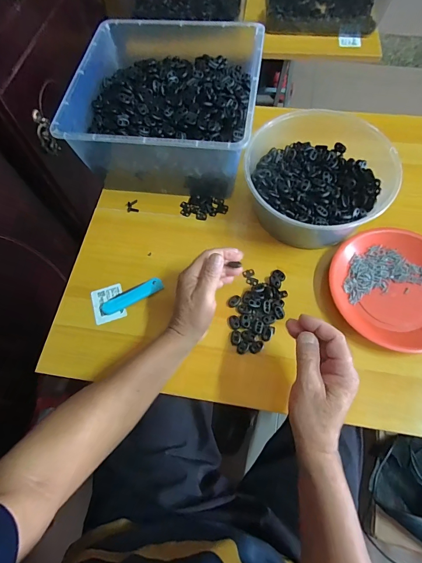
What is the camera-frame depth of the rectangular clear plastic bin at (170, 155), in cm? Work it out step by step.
Edge pixels: (53, 118), (254, 116)
Real span parallel to the image plane ≈ 35.9 cm
Span in pixels = √((254 - 53)² + (118 - 116)²) = 201 px
Focal length ≈ 330 px
Distance = focal length · real span / span in pixels = 330 · 35.9 / 201 = 58.9 cm
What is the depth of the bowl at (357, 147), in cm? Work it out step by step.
Edge pixels: (244, 177), (402, 177)
Real span parallel to the image plane ≈ 26.1 cm
Span in pixels = 402 - 244 = 158 px
Distance = focal length · real span / span in pixels = 330 · 26.1 / 158 = 54.5 cm
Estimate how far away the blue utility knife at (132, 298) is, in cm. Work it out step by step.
Edge pixels: (101, 313), (161, 281)
Real span parallel to the image plane ≈ 10.8 cm
Span in pixels = √((161 - 101)² + (313 - 281)²) = 68 px
Distance = focal length · real span / span in pixels = 330 · 10.8 / 68 = 52.4 cm
